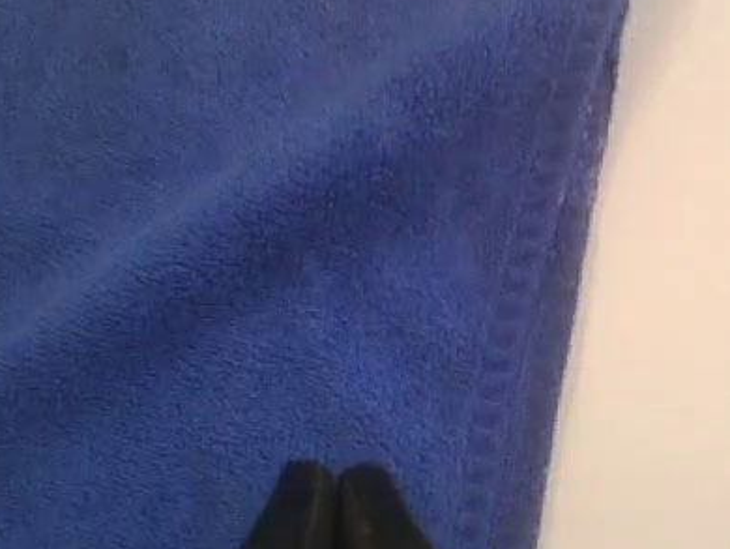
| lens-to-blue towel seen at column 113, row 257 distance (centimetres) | 17.0 |
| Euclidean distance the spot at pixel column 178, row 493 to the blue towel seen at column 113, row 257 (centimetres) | 4.5 |
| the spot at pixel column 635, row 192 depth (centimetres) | 15.7 |
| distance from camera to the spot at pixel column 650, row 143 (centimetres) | 15.8 |
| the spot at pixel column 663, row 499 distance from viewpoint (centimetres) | 14.8 |
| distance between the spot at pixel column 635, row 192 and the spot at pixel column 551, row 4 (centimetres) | 3.6 |
